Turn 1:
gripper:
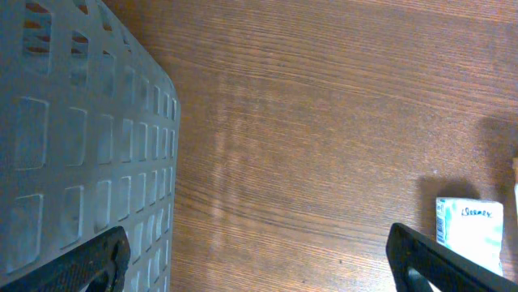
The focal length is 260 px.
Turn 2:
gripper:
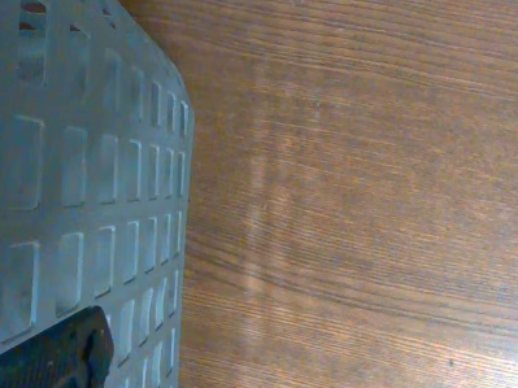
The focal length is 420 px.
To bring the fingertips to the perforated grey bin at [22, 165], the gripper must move 8.2cm to the left, 2.5cm up and 3.4cm forward.
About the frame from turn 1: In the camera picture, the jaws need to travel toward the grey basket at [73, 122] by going up.
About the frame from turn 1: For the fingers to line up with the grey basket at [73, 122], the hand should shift 8.7cm to the left.
